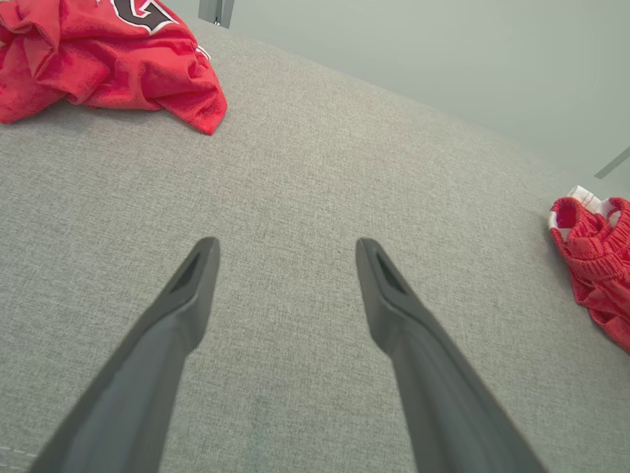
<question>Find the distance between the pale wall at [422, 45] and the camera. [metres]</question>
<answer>Its depth is about 0.663 m.</answer>
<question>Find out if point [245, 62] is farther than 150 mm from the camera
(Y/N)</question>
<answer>Y</answer>
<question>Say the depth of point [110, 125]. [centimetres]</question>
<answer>Roughly 21.4 cm.</answer>
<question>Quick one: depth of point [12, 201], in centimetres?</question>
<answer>The depth is 16.5 cm.</answer>
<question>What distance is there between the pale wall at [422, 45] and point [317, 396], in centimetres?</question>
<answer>Straight line: 69.1 cm.</answer>
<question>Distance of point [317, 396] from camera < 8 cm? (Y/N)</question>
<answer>N</answer>
